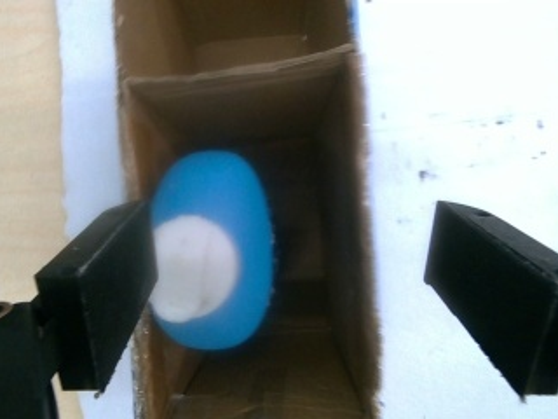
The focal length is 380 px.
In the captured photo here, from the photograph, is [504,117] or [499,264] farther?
[504,117]

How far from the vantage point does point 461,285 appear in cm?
9.4

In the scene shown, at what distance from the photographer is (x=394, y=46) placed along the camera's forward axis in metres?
0.323

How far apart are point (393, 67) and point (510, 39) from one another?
98 millimetres

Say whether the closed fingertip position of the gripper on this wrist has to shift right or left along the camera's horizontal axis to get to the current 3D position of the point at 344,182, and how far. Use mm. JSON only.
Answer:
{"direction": "right", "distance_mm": 28}

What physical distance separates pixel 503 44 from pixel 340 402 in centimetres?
31.0

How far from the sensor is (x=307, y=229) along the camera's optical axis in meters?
0.310

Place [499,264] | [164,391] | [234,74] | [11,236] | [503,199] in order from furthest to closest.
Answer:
1. [11,236]
2. [503,199]
3. [164,391]
4. [234,74]
5. [499,264]

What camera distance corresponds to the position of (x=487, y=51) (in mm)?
322

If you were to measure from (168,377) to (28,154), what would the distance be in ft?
0.903

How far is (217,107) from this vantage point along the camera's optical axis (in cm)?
19.1

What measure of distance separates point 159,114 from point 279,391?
154 millimetres

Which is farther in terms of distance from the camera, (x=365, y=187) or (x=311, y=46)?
(x=311, y=46)

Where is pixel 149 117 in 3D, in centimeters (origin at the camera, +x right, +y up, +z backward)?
(-6.1, 4.3, -17.4)

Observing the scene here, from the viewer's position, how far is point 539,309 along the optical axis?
0.070m

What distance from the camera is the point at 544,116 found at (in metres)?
0.319

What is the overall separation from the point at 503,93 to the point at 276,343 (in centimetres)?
27.0

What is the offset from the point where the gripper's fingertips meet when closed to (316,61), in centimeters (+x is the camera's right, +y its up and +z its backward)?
(1.3, 6.7, -3.9)

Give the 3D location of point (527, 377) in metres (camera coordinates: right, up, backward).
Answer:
(0.047, -0.032, -0.074)

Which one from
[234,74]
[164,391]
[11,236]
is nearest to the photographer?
[234,74]

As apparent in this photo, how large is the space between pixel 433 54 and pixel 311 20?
11.6cm

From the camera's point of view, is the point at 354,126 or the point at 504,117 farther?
the point at 504,117

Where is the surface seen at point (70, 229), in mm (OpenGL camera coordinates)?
(-184, -18, -322)

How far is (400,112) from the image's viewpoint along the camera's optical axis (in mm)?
319

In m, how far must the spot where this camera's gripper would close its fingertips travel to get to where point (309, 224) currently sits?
0.197

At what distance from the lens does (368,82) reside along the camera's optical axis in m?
0.321

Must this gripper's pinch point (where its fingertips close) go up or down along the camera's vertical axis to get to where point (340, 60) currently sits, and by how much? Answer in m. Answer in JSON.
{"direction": "up", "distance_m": 0.068}
